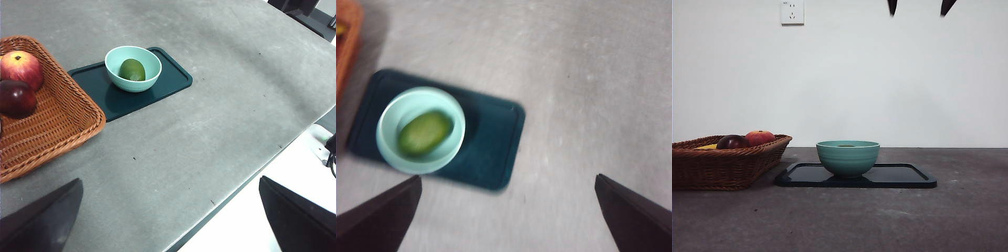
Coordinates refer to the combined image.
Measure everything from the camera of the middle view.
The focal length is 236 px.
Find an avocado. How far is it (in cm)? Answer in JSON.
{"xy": [426, 133], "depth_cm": 34.5}
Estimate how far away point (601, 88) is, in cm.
45.5
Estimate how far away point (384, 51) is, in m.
0.421
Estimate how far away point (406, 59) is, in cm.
42.3
